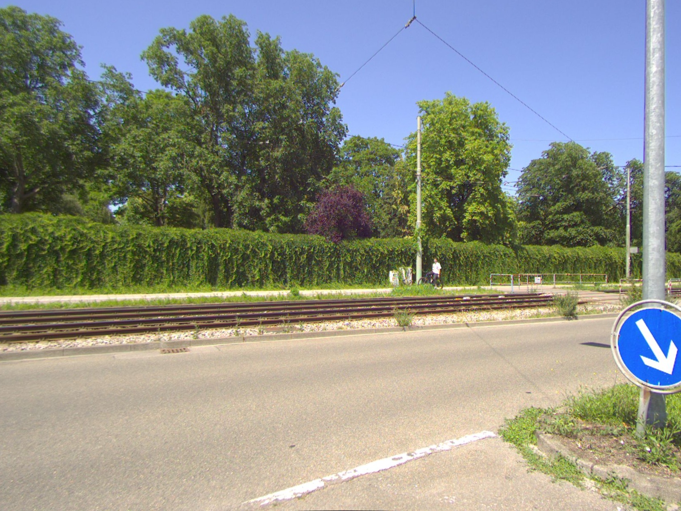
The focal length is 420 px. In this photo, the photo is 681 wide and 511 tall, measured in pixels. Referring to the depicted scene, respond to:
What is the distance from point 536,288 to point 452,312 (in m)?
14.2

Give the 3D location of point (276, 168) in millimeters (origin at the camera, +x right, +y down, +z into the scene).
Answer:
(-4026, -5227, 26334)

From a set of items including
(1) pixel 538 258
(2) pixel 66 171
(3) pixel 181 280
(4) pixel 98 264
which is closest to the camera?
(4) pixel 98 264

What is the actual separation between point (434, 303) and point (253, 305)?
668 centimetres

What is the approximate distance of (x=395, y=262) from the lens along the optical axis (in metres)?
26.0

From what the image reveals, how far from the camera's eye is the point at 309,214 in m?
23.9

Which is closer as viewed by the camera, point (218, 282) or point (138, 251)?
point (138, 251)

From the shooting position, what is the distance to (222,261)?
20728 mm

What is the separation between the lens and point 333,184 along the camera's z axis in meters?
24.3

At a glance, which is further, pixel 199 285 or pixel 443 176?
pixel 443 176

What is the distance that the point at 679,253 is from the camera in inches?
1822

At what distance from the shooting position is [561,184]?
1833 inches

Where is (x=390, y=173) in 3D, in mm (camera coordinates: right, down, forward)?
(5489, -8653, 46402)

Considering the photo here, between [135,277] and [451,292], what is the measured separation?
14704 mm

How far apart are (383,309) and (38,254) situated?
13979 mm

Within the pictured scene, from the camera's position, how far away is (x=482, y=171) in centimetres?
3182

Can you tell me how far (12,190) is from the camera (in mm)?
24268

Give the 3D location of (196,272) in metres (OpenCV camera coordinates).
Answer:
(-6.82, 0.77, 20.02)

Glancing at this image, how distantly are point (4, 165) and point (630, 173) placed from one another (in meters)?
50.1

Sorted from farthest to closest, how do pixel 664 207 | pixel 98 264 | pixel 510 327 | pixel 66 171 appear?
1. pixel 664 207
2. pixel 66 171
3. pixel 98 264
4. pixel 510 327

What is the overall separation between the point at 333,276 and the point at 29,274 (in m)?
13.8

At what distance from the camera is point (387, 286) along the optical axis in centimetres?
2068

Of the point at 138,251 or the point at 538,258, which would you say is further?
the point at 538,258
